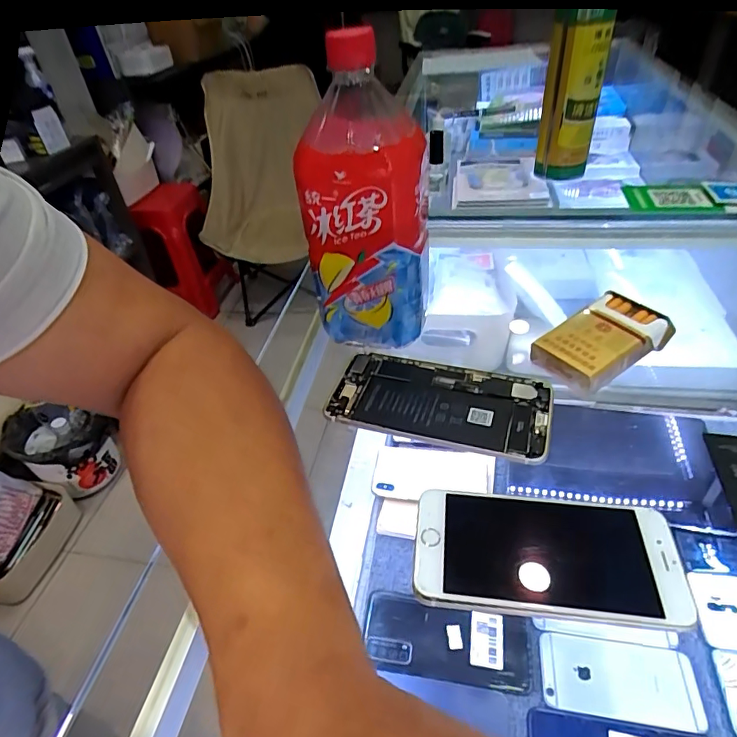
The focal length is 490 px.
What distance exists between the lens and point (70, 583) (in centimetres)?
124.3

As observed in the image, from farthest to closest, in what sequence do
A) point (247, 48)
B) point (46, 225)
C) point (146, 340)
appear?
point (247, 48), point (146, 340), point (46, 225)

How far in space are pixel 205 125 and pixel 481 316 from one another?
173.2 cm

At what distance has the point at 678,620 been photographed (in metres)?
0.231

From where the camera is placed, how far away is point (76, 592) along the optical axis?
122.9cm

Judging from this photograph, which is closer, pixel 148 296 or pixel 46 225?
pixel 46 225

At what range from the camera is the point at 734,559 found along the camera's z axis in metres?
0.525

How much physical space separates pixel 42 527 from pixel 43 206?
4.404 feet

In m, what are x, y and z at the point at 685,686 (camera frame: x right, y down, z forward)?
(0.287, 0.288, 0.444)

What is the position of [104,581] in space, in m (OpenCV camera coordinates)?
(-0.677, 0.545, 1.256)

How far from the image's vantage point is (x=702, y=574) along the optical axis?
1.680ft

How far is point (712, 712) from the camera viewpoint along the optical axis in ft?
1.408

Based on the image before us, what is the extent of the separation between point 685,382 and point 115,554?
1362 mm

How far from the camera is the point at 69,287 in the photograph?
10.05 inches

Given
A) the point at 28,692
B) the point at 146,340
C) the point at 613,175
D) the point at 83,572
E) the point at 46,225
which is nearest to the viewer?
the point at 46,225

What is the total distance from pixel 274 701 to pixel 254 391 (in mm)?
166

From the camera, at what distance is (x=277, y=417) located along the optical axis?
11.51 inches

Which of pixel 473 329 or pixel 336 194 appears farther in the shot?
pixel 473 329

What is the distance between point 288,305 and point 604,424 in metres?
1.472

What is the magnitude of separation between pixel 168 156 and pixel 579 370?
6.744ft

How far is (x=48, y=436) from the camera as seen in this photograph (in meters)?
1.383

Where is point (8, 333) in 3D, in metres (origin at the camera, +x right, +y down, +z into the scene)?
(-0.180, -0.017, 0.246)
